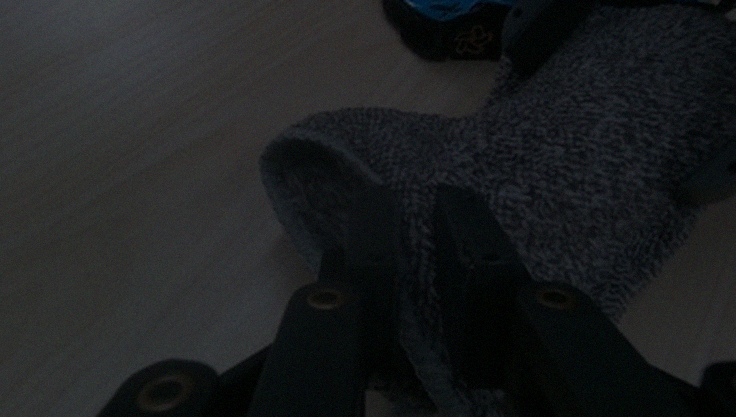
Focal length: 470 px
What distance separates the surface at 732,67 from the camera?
Approximately 13.1 centimetres.
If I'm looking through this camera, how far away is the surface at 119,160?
Approximately 16.1 centimetres.
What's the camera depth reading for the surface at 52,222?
Approximately 14.8 centimetres.
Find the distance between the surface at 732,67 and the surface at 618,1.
Approximately 7.9 centimetres.
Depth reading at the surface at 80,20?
Approximately 18.8 centimetres.
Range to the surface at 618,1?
Approximately 19.4 centimetres.
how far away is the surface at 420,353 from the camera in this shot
Approximately 8.8 centimetres.
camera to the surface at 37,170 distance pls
Approximately 15.6 centimetres.
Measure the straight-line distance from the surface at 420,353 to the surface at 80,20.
Approximately 19.3 centimetres.
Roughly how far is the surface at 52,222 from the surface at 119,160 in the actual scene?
Approximately 2.9 centimetres.
